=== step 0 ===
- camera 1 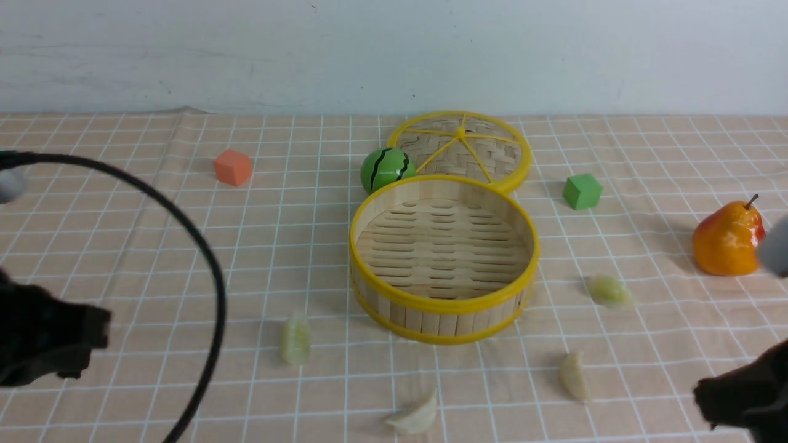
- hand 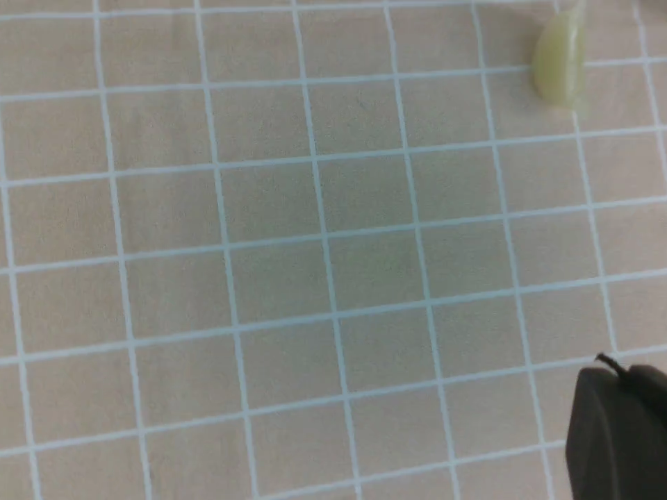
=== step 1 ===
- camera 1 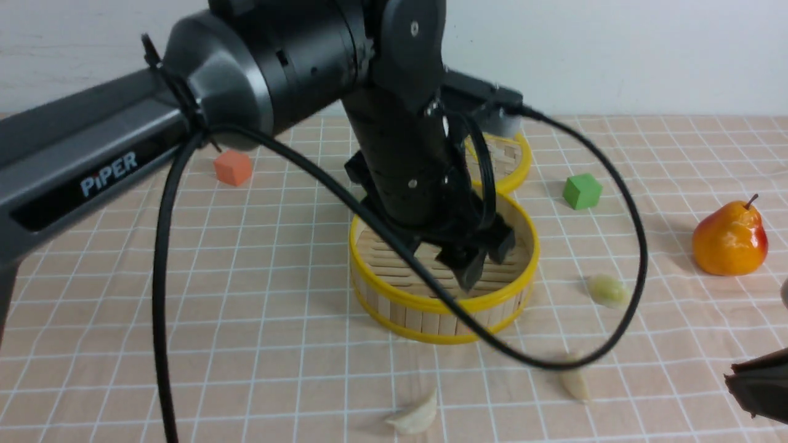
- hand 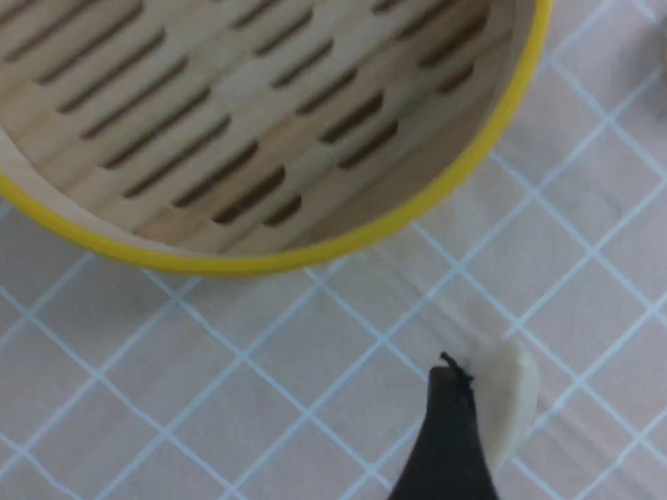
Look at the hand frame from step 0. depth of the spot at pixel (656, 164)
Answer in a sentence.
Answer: The depth at the spot at pixel (656, 164) is 35.2 cm.
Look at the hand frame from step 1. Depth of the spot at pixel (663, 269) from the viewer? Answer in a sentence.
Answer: The camera is separated from the spot at pixel (663, 269) by 28.4 cm.
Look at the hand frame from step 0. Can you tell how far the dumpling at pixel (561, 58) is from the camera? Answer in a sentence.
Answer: The estimated depth of the dumpling at pixel (561, 58) from the camera is 33.3 cm.
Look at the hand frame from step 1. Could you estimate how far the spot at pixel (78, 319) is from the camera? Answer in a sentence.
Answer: The spot at pixel (78, 319) is at a depth of 27.8 cm.
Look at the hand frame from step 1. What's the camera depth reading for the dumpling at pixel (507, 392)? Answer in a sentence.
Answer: The dumpling at pixel (507, 392) appears at a camera distance of 28.2 cm.
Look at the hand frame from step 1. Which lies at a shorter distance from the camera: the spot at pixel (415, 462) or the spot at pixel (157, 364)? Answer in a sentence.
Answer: Measured from the camera, the closer of the spot at pixel (415, 462) and the spot at pixel (157, 364) is the spot at pixel (415, 462).
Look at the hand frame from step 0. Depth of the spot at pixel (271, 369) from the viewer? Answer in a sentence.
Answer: The z-distance from the camera to the spot at pixel (271, 369) is 30.4 cm.
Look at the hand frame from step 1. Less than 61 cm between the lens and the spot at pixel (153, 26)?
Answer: yes
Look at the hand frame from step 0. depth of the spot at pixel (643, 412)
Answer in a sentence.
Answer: Looking through the camera, the spot at pixel (643, 412) is about 9.2 cm away.
